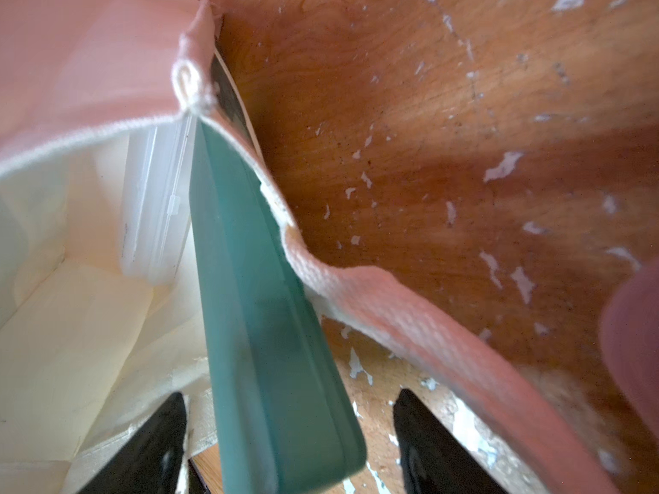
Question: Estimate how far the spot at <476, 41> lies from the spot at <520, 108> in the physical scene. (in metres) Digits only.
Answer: 0.029

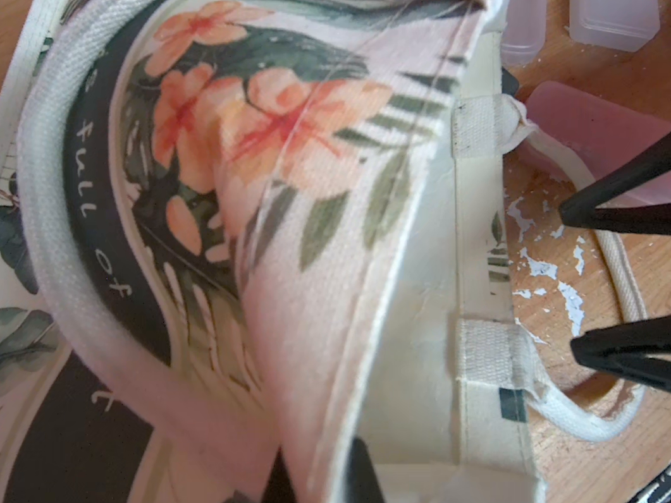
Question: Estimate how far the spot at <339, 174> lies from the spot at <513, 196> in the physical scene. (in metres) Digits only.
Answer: 0.306

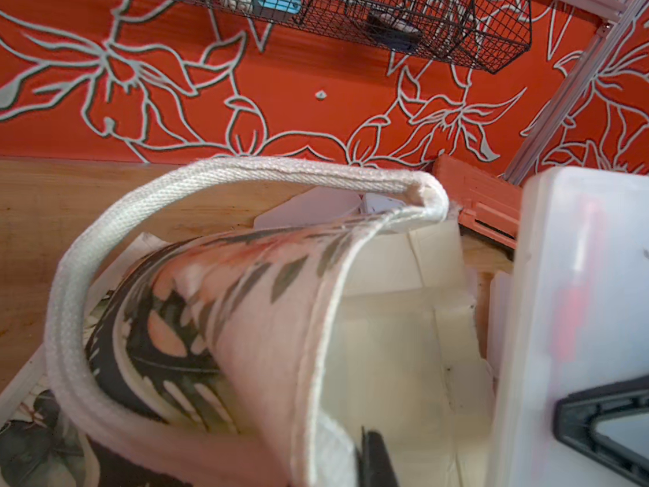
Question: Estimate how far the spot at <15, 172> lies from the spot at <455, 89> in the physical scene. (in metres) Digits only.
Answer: 0.728

